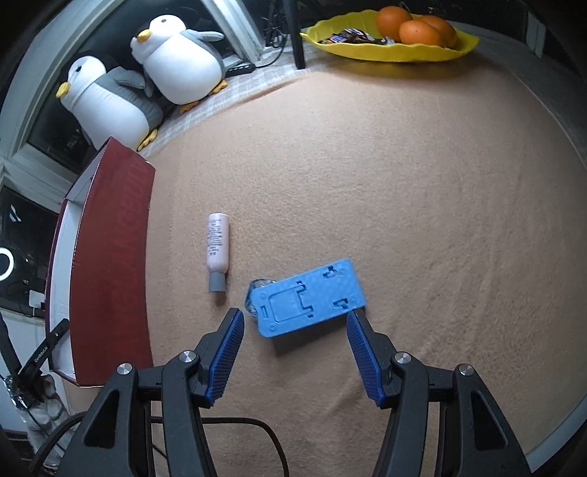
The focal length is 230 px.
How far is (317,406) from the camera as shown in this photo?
147 millimetres

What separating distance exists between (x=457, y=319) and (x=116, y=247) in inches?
13.50

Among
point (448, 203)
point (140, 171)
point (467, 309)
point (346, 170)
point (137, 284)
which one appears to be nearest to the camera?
point (467, 309)

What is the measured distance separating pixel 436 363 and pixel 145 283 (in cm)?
31.3

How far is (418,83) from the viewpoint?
0.654 ft

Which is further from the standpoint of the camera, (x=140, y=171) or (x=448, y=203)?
(x=140, y=171)

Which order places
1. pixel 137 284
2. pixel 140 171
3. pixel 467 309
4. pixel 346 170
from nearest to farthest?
pixel 467 309 → pixel 346 170 → pixel 137 284 → pixel 140 171

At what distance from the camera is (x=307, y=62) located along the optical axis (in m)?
0.271

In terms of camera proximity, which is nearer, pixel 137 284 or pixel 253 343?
pixel 253 343

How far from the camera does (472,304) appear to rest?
131 mm

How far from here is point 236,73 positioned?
0.323m

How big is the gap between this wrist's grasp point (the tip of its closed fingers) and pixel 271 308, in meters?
0.034

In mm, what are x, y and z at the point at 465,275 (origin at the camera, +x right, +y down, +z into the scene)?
(133, 16, 139)

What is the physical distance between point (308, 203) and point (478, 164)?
179 mm

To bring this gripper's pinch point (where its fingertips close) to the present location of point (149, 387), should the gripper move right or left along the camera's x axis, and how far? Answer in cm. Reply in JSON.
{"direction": "left", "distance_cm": 5.4}

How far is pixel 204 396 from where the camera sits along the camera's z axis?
0.061 m

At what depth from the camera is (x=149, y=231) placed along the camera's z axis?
0.259m

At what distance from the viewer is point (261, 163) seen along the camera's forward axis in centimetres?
22.7

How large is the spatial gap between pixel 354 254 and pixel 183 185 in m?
0.230

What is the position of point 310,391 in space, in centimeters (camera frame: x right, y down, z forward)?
(1.2, 10.6, 15.2)

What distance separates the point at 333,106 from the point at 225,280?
228 millimetres

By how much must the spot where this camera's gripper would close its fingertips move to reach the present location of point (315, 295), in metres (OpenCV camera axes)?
(0.013, -0.008, 0.028)

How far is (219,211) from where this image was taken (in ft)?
0.741

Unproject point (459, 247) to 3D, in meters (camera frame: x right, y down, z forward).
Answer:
(0.132, -0.006, 0.146)

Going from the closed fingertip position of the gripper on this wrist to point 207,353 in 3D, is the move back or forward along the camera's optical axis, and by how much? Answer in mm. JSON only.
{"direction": "back", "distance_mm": 52}

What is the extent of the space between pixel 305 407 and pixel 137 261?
0.248 metres
